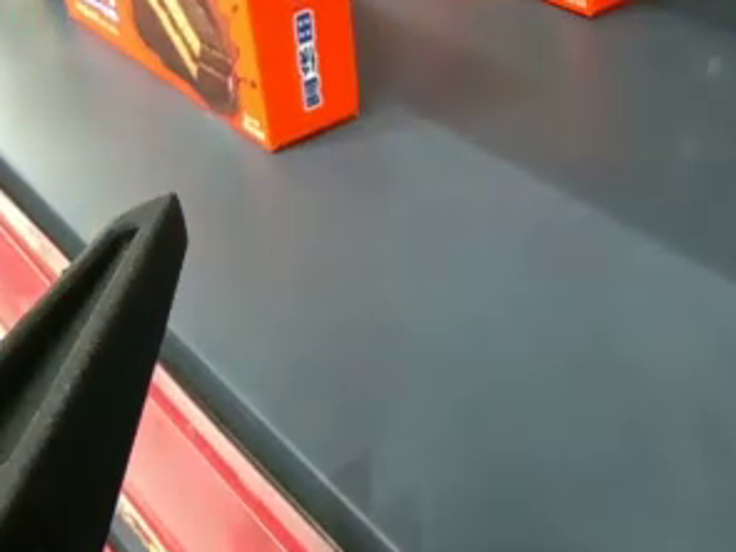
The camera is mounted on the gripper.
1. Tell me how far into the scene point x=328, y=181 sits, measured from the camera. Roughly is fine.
30 cm
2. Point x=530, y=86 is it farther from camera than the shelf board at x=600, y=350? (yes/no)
Yes
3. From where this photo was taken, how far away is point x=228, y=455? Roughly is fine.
22 cm
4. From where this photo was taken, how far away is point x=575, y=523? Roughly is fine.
19 cm
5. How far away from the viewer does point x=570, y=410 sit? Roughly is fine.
22 cm
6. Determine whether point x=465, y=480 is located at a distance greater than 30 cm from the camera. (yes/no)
No
